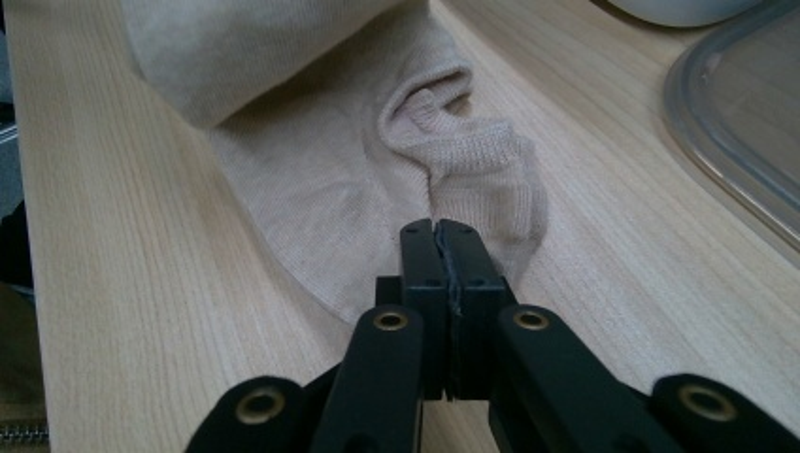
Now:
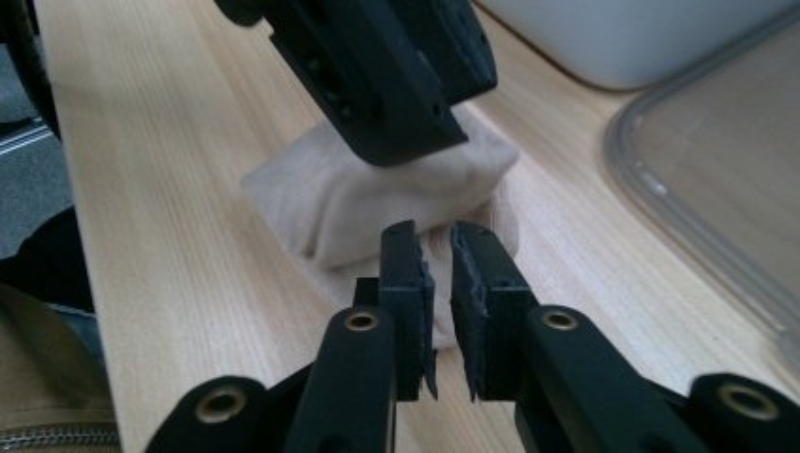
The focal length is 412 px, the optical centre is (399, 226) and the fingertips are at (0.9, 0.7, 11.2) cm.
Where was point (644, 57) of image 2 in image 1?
out of view
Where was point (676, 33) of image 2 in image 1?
out of view
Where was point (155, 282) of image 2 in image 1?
[106, 270]
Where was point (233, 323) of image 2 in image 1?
[192, 321]
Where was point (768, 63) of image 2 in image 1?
out of view
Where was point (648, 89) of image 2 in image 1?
[723, 25]
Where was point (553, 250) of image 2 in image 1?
[596, 232]
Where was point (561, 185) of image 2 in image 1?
[606, 150]
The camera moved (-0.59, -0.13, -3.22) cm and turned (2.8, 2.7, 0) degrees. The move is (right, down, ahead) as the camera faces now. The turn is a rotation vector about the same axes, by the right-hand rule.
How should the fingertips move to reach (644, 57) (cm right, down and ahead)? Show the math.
Same point in image 1: out of view, so can't triangulate
Estimated depth ≈ 16.5 cm
Right of the camera = (x - centre x) * depth / focal length = (644 - 399) * 16.5 / 412 = 9.8 cm
Down from the camera = (y - centre y) * depth / focal length = (57 - 226) * 16.5 / 412 = -6.8 cm
Offset = (right, down, depth) - fingertips = (9.8, -6.8, 16.5) - (0.9, 0.7, 11.2) = (8.9, -7.5, 5.3) cm
If I closed now, would that point be between the fingertips? no
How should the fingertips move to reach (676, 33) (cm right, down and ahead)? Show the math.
Same point in image 1: out of view, so can't triangulate
Estimated depth ≈ 15.6 cm
Right of the camera = (x - centre x) * depth / focal length = (676 - 399) * 15.6 / 412 = 10.5 cm
Down from the camera = (y - centre y) * depth / focal length = (33 - 226) * 15.6 / 412 = -7.3 cm
Offset = (right, down, depth) - fingertips = (10.5, -7.3, 15.6) - (0.9, 0.7, 11.2) = (9.6, -8.0, 4.4) cm
If I closed now, would that point be between the fingertips? no
